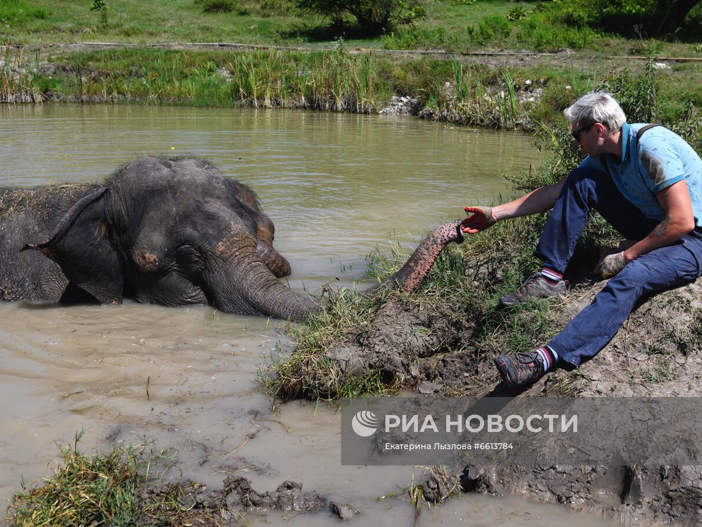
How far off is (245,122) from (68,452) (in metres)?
16.9

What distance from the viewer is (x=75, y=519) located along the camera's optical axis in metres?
3.32

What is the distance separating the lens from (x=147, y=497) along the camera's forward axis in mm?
3512

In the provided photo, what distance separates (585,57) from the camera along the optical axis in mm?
24208

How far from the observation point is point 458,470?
12.6 ft

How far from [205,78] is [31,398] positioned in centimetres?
2124

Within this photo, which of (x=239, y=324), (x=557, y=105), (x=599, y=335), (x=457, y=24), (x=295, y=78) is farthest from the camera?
(x=457, y=24)

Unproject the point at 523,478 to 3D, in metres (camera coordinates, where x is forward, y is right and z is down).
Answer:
(3.75, 0.91, 1.13)

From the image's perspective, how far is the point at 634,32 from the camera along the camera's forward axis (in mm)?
28616

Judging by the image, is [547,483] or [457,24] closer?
[547,483]

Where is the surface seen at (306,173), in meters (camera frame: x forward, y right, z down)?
(13.05, -0.82, -1.66)

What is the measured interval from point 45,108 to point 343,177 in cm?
1474

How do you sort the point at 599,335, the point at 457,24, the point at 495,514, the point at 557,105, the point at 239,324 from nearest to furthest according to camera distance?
1. the point at 495,514
2. the point at 599,335
3. the point at 239,324
4. the point at 557,105
5. the point at 457,24

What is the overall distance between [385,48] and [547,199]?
24703 mm

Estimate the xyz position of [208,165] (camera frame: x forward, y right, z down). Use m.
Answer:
(6.96, -1.40, -0.96)

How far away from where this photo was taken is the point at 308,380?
471cm

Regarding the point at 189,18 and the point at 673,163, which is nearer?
the point at 673,163

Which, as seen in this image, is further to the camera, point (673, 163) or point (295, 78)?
point (295, 78)

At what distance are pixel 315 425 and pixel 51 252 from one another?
319cm

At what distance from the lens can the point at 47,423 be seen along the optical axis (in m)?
4.47

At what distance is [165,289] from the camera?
256 inches

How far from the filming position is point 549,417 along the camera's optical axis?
4.01 meters

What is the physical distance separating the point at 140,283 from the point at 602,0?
29523 mm
